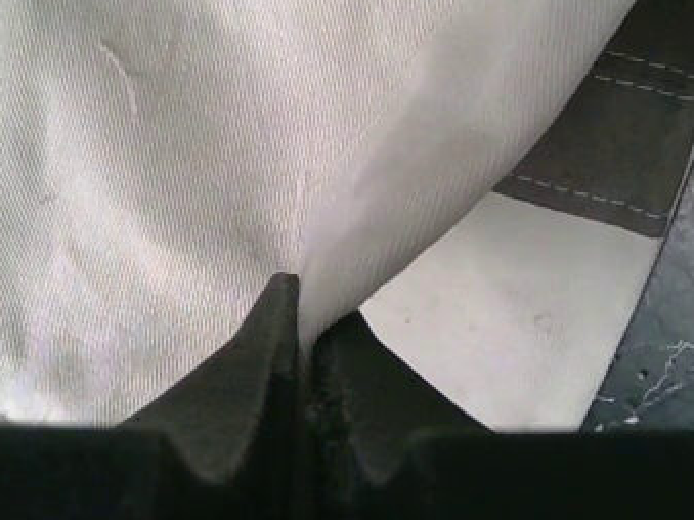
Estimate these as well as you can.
Let me know how far beyond pixel (64, 3) pixel (428, 365) sits along the viewing direction.
1: 10.7 cm 2: 46.5 cm 3: 5.1 cm 4: 22.3 cm
1

Is pixel (261, 400) nearer the camera than pixel (64, 224), or is it the reverse?
1: pixel (261, 400) 2: pixel (64, 224)
1

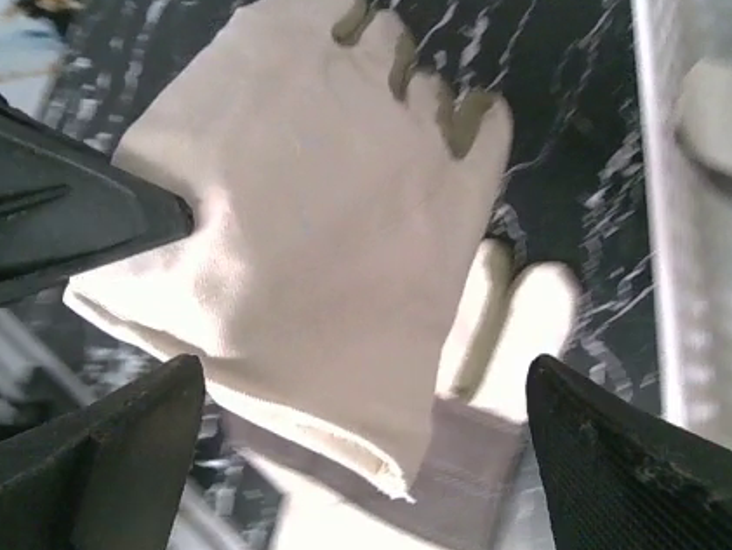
Is pixel (89, 188) nearer the camera than pixel (120, 427), or is it the reverse?
1: pixel (120, 427) 2: pixel (89, 188)
1

